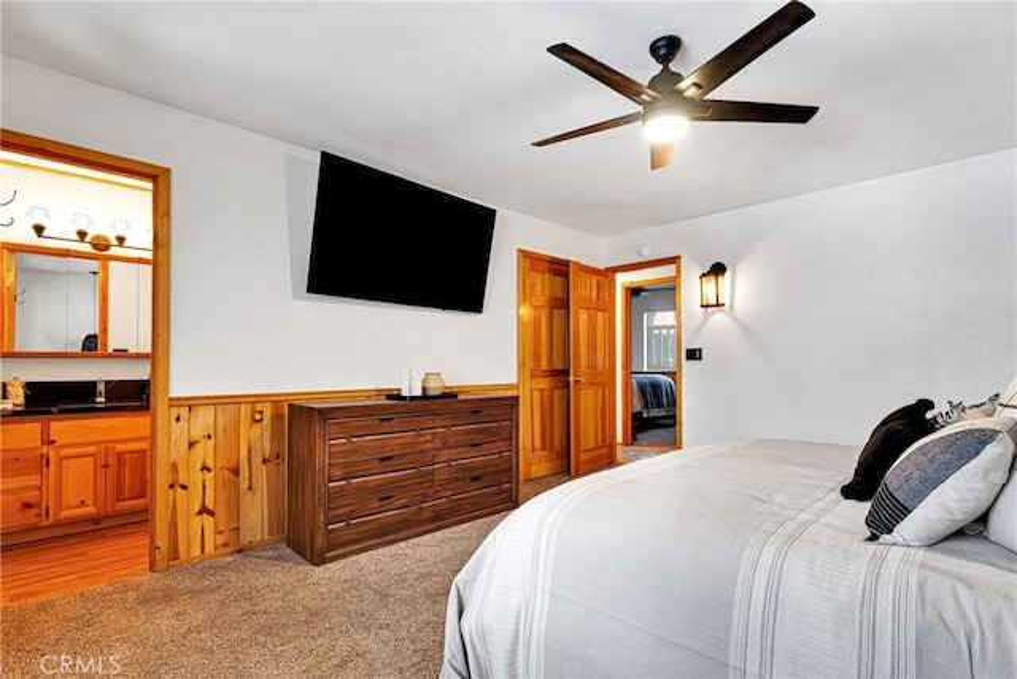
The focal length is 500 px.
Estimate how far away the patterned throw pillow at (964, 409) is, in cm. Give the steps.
Edges: (929, 419), (998, 401)
Actual size: about 26.9 cm
Apparent size = sqrt((998 - 929)^2 + (419 - 401)^2) = 71 px
Depth = focal length * actual size / apparent size = 500 * 26.9 / 71 = 189.4 cm
